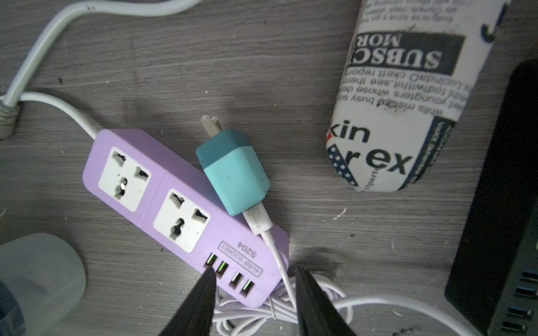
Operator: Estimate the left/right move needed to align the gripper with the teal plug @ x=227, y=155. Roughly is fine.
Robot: 19 mm left
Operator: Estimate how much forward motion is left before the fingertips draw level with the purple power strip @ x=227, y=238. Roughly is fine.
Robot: Approx. 30 mm
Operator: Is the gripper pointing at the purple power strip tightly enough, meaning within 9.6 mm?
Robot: No
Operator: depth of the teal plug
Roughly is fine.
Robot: Approx. 107 mm
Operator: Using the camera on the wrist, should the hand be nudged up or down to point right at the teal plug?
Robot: Up
